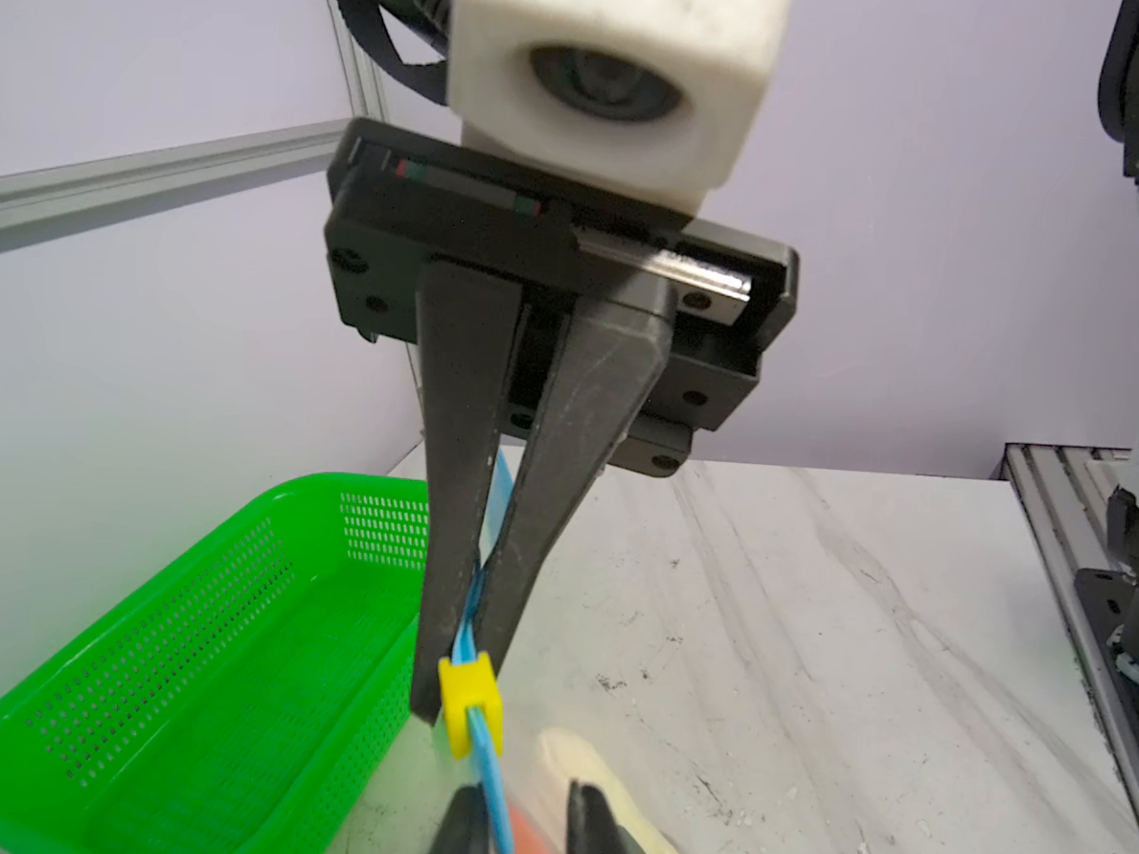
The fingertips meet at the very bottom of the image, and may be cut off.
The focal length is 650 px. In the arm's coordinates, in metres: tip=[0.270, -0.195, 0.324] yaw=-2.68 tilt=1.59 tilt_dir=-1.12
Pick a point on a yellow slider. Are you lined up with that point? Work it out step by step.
Yellow slider: pixel (471, 703)
Where the gripper would land, going straight down: below the picture
Error right in the picture ≈ -0.010 m
Error up in the picture ≈ 0.023 m
Picture right, in the arm's axes = (cos(yaw), sin(yaw)) = (cos(-2.68), sin(-2.68)) = (-0.895, -0.445)
Picture up, in the arm's axes = (-sin(yaw), cos(yaw)) = (0.445, -0.895)
Move = error right × picture right + error up × picture up = -0.010 × (-0.895, -0.445) + 0.023 × (0.445, -0.895) = (0.019, -0.016) m
Target = tip + move = (0.270, -0.195) + (0.019, -0.016) = (0.289, -0.211) m
Distance to move = √(0.019² + (-0.016)²) = 0.025 m
Lined up (within 0.02 m)? 0.025 ≥ 0.02, so no
